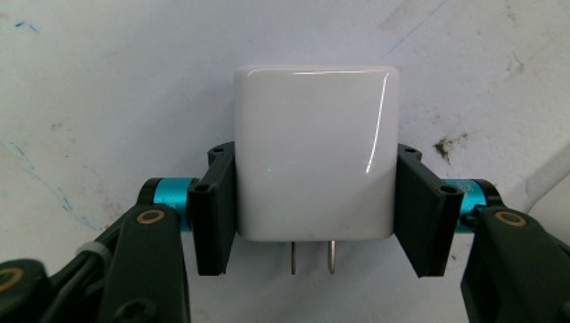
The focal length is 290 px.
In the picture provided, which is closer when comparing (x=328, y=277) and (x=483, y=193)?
(x=483, y=193)

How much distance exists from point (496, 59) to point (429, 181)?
0.229 feet

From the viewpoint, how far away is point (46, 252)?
0.350 ft

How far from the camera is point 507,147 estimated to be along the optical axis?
4.30 inches

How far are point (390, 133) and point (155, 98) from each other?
0.080 metres

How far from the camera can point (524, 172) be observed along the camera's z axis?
0.111 m

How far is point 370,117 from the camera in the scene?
0.077 meters

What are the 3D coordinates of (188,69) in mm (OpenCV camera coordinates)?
(-34, -32, 102)

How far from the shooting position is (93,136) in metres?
0.103

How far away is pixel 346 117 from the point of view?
0.076 metres

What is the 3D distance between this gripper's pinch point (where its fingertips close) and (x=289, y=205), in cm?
3.5

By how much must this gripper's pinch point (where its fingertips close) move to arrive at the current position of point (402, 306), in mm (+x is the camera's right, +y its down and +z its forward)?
(37, 49, 1)

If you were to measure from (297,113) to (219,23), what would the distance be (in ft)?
0.166

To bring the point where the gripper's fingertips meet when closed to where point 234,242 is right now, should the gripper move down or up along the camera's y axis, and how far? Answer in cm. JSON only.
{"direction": "down", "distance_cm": 2.3}

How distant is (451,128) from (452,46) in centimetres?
3.0

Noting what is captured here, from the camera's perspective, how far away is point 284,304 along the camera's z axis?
11.2 cm

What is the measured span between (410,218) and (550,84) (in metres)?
0.085

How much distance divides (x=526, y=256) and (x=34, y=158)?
0.479ft

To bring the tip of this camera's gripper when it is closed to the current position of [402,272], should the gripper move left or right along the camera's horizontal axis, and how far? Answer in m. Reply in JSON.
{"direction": "right", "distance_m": 0.036}

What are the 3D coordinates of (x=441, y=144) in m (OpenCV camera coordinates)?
(0.058, -0.006, 0.108)

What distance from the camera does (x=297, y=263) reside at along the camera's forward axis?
11.1 centimetres

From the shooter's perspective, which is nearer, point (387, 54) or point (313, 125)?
point (313, 125)

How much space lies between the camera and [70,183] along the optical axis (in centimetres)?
10.5

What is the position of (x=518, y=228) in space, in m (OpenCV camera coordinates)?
(0.052, 0.015, 0.064)
